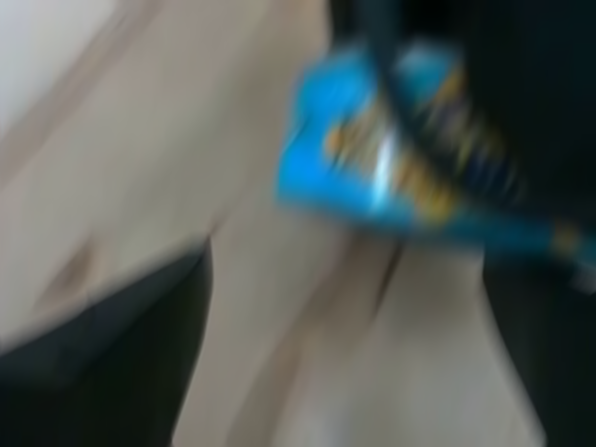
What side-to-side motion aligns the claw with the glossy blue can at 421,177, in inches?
Right by 0.4 in.
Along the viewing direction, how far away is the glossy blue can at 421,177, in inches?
Around 3.5 in.
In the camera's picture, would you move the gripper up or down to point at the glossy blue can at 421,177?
Up.
